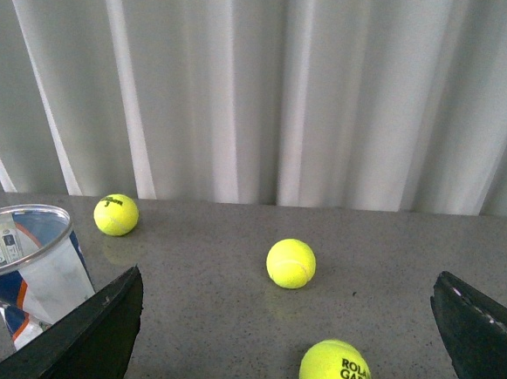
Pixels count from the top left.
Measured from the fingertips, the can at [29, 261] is 20.1 cm away.
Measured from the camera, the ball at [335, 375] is 30.4 cm away.
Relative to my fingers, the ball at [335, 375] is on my right.
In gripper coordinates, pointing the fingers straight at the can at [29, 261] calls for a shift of 15.6 cm left and 7.8 cm down.
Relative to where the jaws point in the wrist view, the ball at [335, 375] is 21.6 cm down.
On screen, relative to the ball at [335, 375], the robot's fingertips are higher.
